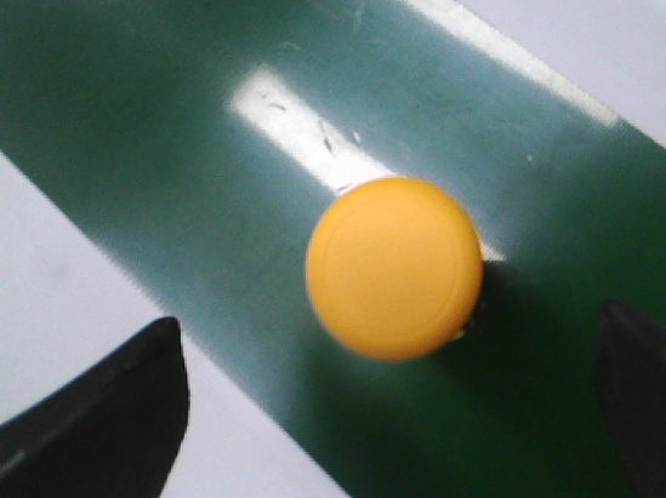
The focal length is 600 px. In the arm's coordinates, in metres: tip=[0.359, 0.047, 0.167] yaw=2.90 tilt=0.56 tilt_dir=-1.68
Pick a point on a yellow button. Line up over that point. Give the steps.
Yellow button: at (394, 265)
Spot straight below the gripper: (401, 355)
Offset right in the image ~ -0.001 m
Offset up in the image ~ 0.017 m
Image right, in the arm's axes = (cos(yaw), sin(yaw)) = (cos(2.90), sin(2.90)) = (-0.971, 0.239)
Image up, in the arm's axes = (-sin(yaw), cos(yaw)) = (-0.239, -0.971)
Move = offset right * image right + offset up * image up = -0.001 * (-0.971, 0.239) + 0.017 * (-0.239, -0.971) = (-0.003, -0.017) m
Goal = tip + move = (0.359, 0.047) + (-0.003, -0.017) = (0.356, 0.030) m
Distance to move = sqrt((-0.003)**2 + (-0.017)**2) = 0.017 m
Lined up before the move (within 0.02 m)? 0.017 < 0.02, so yes
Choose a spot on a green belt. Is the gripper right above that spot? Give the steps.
Green belt: at (147, 98)
Spot straight below the gripper: (401, 355)
Offset right in the image ~ -0.098 m
Offset up in the image ~ 0.088 m
Image right, in the arm's axes = (cos(yaw), sin(yaw)) = (cos(2.90), sin(2.90)) = (-0.971, 0.239)
Image up, in the arm's axes = (-sin(yaw), cos(yaw)) = (-0.239, -0.971)
Move = offset right * image right + offset up * image up = -0.098 * (-0.971, 0.239) + 0.088 * (-0.239, -0.971) = (0.074, -0.109) m
Goal = tip + move = (0.359, 0.047) + (0.074, -0.109) = (0.433, -0.062) m
Distance to move = sqrt(0.074**2 + (-0.109)**2) = 0.132 m
Lined up (within 0.02 m)? 0.132 >= 0.02, so no
